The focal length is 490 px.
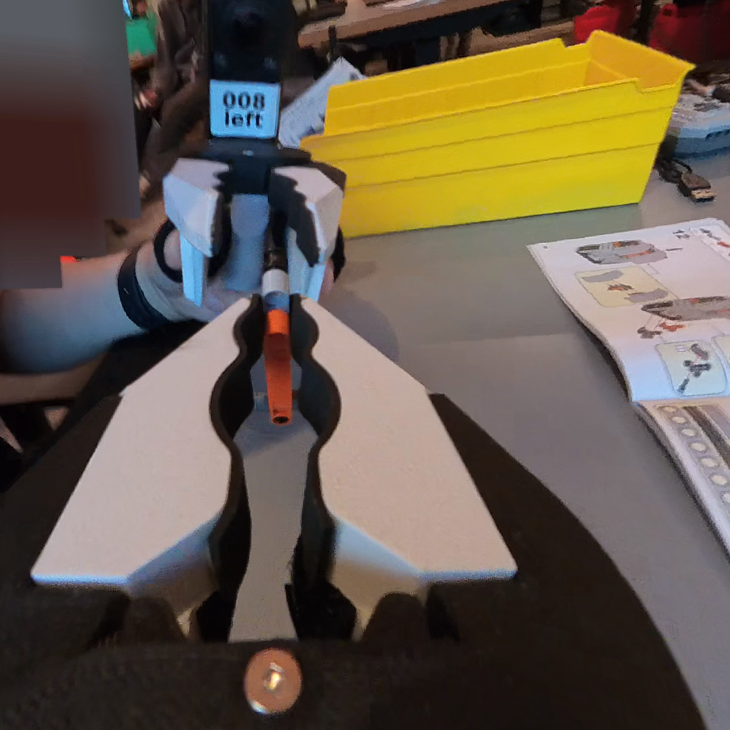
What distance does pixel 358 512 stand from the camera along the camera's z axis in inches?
2.92

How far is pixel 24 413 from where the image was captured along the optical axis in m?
0.506

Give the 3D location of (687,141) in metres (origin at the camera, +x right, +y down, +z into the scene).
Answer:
(0.281, -0.205, 0.490)

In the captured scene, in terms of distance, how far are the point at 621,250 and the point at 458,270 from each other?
11.4cm

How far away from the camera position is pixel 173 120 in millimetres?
1071

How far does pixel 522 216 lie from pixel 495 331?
168 mm

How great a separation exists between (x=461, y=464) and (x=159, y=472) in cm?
4.9

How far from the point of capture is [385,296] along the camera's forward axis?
390 millimetres

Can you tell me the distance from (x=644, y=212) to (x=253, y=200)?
13.32 inches

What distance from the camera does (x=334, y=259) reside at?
344 millimetres

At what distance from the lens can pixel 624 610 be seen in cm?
6.8

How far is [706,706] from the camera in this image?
0.590ft

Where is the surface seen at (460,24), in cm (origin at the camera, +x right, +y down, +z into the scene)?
(26.3, -101.0, 145.9)

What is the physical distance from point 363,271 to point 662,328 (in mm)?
212

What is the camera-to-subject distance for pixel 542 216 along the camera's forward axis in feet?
1.500

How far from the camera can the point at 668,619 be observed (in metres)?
0.200

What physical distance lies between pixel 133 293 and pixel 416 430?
0.297 meters

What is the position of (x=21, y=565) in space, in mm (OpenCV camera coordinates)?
(-46, 26, 59)
